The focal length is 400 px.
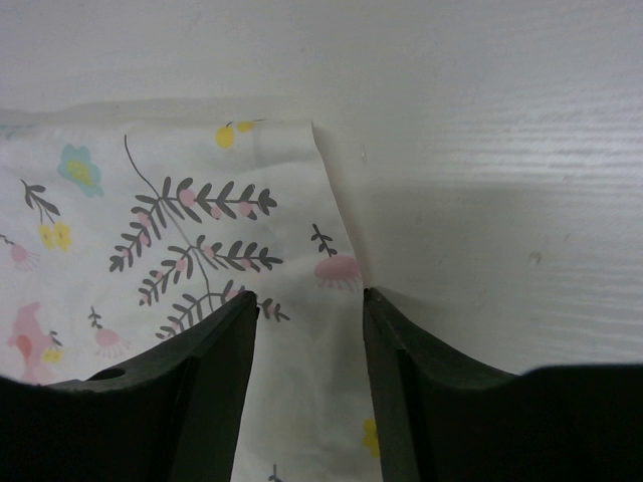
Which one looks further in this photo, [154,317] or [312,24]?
[154,317]

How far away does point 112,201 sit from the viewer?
182 millimetres

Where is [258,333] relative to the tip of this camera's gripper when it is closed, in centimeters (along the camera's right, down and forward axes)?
(-2.0, 1.6, 0.8)

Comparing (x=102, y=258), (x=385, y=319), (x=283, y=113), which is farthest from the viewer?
(x=102, y=258)

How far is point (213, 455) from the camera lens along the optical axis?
0.295ft

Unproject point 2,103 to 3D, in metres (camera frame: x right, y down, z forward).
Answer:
(-0.188, -0.082, 0.230)

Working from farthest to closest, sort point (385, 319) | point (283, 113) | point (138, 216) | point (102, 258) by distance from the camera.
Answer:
point (102, 258)
point (138, 216)
point (283, 113)
point (385, 319)

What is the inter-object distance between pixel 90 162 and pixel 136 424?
15.7 centimetres

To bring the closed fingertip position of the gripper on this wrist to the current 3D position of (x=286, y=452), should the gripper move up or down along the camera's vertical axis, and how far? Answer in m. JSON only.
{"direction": "down", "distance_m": 0.063}

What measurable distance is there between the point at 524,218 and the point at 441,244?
27 millimetres

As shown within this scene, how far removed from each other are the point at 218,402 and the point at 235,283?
0.233 feet

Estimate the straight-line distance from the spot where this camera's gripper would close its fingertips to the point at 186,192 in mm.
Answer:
65

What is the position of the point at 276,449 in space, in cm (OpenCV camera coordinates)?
(-1.9, 8.2, 15.8)

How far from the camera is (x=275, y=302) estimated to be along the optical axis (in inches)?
5.97

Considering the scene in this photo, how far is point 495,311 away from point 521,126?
0.059 meters

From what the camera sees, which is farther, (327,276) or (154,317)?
(154,317)

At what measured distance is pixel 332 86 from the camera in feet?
0.479

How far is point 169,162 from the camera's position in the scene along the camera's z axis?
16.1 cm

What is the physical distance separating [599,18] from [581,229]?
60 millimetres

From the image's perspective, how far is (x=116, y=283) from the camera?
0.201 metres

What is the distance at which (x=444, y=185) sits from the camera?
13.3cm

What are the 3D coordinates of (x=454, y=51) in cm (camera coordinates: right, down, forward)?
(4.3, -6.2, 12.8)

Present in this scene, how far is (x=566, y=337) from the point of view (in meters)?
0.122

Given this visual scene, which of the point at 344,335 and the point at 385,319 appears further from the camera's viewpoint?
the point at 344,335

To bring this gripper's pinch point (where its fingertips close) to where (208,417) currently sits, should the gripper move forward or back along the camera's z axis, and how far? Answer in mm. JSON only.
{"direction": "back", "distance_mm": 63}

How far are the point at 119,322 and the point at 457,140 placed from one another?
7.19 inches

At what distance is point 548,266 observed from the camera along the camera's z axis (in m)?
0.122
